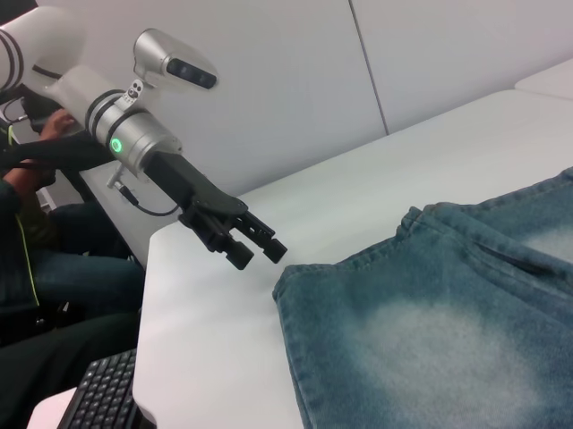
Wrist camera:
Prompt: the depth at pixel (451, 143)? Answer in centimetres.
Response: I'd estimate 72 centimetres.

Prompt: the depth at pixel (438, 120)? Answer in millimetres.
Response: 829 millimetres, roughly.

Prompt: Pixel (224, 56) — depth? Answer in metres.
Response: Somewhere near 0.76 metres.

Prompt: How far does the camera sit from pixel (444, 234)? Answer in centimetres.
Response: Estimated at 48 centimetres.

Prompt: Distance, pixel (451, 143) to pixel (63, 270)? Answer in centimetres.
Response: My estimate is 131 centimetres.

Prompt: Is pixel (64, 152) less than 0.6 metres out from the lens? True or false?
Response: false

